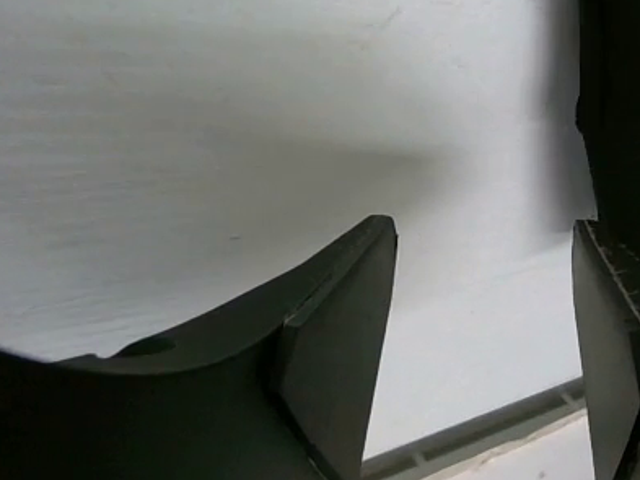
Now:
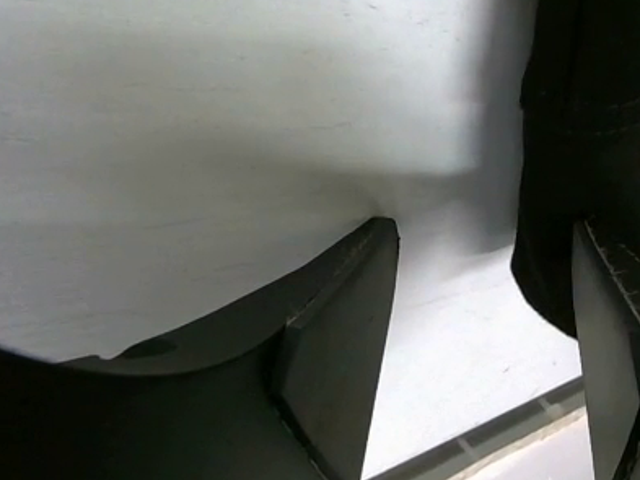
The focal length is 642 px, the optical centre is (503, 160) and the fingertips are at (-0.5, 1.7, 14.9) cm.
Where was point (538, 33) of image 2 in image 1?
[581, 73]
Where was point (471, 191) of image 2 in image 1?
[544, 182]
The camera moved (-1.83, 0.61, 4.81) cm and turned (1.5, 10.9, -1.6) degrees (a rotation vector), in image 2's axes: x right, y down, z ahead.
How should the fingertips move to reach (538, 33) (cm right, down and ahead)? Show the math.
Match in image 1: (581, 73)
Lens distortion: small
Without the rotation = (581, 73) rotated by (-1.5, -10.9, 1.6) degrees = (461, 91)
Parallax in x = 461 − 538 = -77 px
Pixels from centre = 461 − 503 = -42 px
Depth = (focal length × move right − pixels from centre × move ahead) ÷ parallax = (642 × (-1.83) − (-42) × 4.81) ÷ (-77) = (-1174.86 − (-202.02)) ÷ (-77) = -972.84 ÷ (-77) = 12.6 cm
Right of the camera = (x − centre x) × depth ÷ focal length = (538 − 503) × 12.6 ÷ 642 = 0.7 cm
Down from the camera = (y − centre y) × depth ÷ focal length = (33 − 160) × 12.6 ÷ 642 = -2.5 cm
Offset = (right, down, depth) − fingertips = (0.7, -2.5, 12.6) − (-0.5, 1.7, 14.9) = (1.2, -4.2, -2.3) cm
Would closing now pinch that exact spot? no
